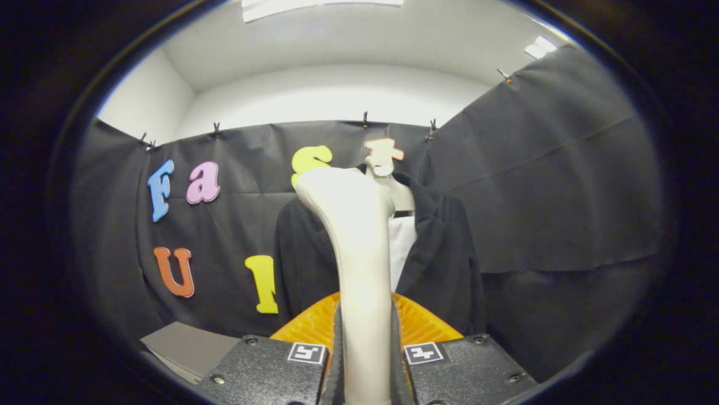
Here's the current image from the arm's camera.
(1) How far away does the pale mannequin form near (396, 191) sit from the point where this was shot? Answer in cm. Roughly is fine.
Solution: 40 cm.
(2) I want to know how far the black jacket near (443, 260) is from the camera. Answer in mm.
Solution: Roughly 341 mm from the viewpoint.
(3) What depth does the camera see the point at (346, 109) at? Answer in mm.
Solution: Roughly 1010 mm from the viewpoint.
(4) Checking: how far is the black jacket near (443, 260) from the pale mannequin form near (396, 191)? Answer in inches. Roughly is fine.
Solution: Roughly 7 in.
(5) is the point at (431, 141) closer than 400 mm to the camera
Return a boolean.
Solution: false
